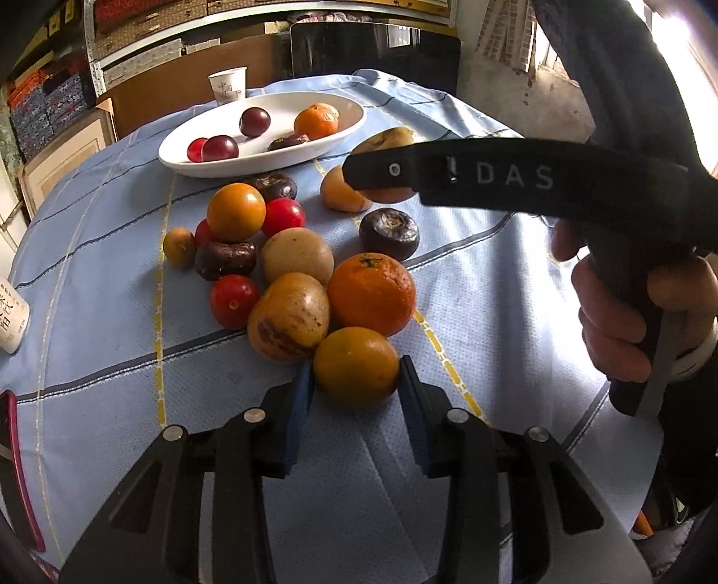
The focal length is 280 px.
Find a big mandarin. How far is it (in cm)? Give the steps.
Pixel: (371, 294)
Edge pixels: (327, 284), (416, 301)
Span in pixels = √((416 - 327)² + (301 - 284)²) = 91 px
Actual span ≈ 4.4 cm
Depth = focal length × actual span / span in pixels = 280 × 4.4 / 91 = 13.5 cm
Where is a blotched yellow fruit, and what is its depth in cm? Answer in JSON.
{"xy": [290, 317], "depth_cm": 11.5}
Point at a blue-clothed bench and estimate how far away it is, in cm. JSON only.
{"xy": [471, 288], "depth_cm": 17.4}
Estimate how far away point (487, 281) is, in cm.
17.8
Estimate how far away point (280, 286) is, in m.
0.125
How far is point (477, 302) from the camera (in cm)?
16.7
